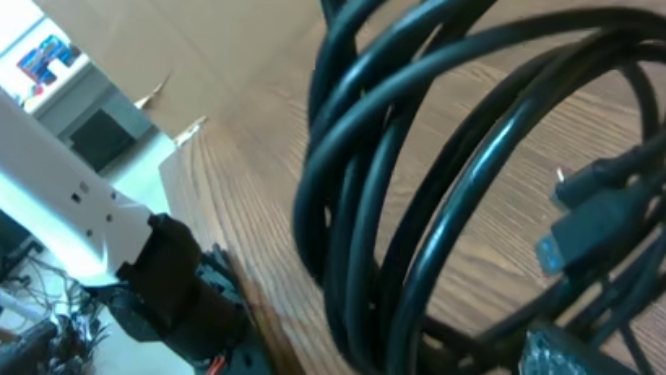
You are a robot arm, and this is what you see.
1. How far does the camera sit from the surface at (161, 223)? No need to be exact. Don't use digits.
forty-three centimetres
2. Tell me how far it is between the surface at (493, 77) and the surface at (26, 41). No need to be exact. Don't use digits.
three hundred sixty centimetres
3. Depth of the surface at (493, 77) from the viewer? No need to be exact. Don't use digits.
fifty-seven centimetres
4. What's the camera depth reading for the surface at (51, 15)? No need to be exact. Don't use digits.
eighty-five centimetres
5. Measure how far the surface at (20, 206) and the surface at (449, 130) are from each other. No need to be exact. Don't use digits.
forty centimetres
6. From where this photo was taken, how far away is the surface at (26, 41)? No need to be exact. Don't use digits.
three hundred thirty-one centimetres
